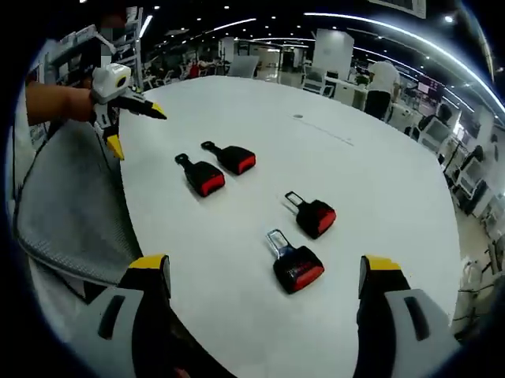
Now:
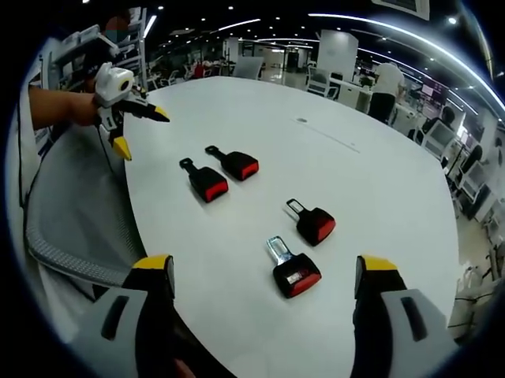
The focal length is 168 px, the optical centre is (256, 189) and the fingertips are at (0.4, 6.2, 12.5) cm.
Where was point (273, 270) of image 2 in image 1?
[273, 264]
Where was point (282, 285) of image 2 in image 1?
[283, 280]
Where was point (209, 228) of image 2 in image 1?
[206, 222]
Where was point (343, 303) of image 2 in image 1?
[348, 297]
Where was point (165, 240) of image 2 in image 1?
[161, 238]
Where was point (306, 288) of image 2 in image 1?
[309, 282]
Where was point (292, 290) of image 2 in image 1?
[294, 284]
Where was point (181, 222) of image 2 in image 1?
[177, 216]
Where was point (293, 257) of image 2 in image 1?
[294, 250]
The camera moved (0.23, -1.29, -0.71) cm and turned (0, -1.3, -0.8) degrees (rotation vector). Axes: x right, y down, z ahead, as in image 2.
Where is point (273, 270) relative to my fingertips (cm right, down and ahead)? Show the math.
In image 1: (273, 264)
Lens distortion: small
Corrected for the turn = (273, 264) rotated by (0, 1.3, 0.8) degrees = (276, 264)
Parallax in y = 264 - 270 = -6 px, too small to triangulate
Depth: about 20.5 cm
Right of the camera: about 2.2 cm
Down from the camera: about 10.9 cm
Offset = (right, down, depth) - fingertips = (2.2, 10.9, 20.5) - (0.4, 6.2, 12.5) = (1.8, 4.7, 8.0) cm
Is that point where the fingertips would close? no
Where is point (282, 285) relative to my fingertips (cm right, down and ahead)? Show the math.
In image 1: (283, 280)
Lens distortion: too large to triangulate
Depth: about 18.8 cm
Right of the camera: about 3.3 cm
Down from the camera: about 12.4 cm
Offset = (right, down, depth) - fingertips = (3.3, 12.4, 18.8) - (0.4, 6.2, 12.5) = (2.9, 6.2, 6.3) cm
Is that point where the fingertips would close? no
